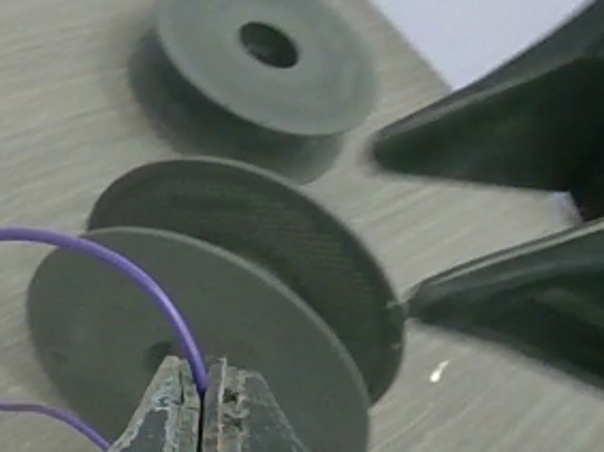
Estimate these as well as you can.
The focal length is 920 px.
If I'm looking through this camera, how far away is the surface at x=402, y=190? 828 millimeters.
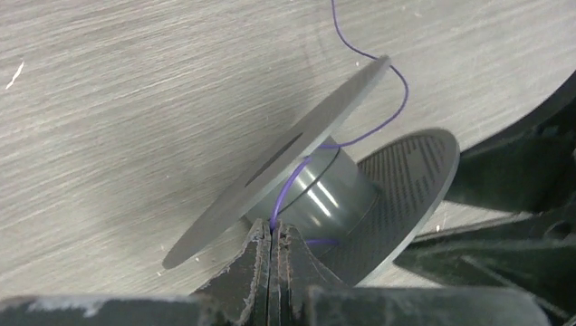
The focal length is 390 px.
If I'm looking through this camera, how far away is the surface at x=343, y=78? 403 millimeters.
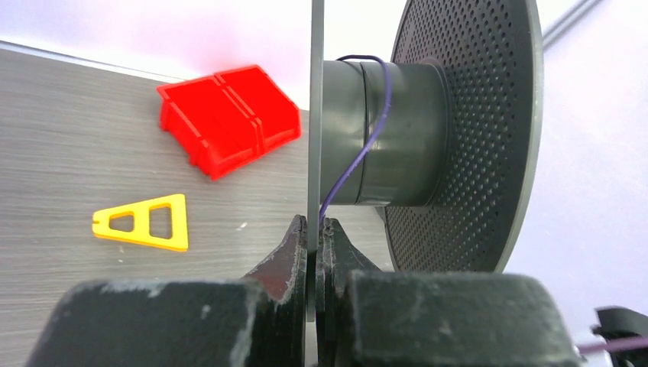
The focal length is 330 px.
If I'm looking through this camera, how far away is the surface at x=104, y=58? 636 millimeters.
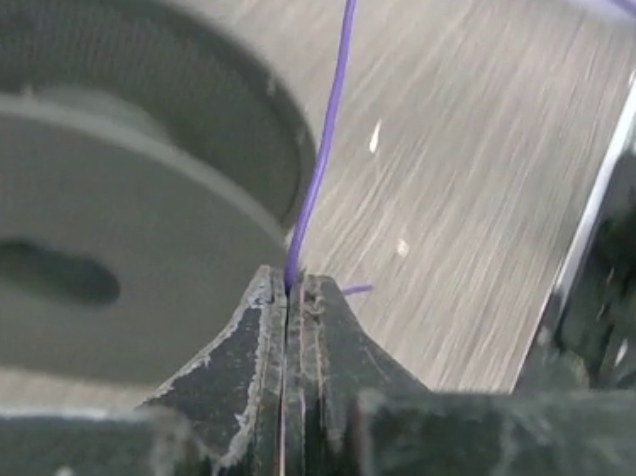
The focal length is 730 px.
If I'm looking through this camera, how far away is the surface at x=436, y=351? 430 millimeters.
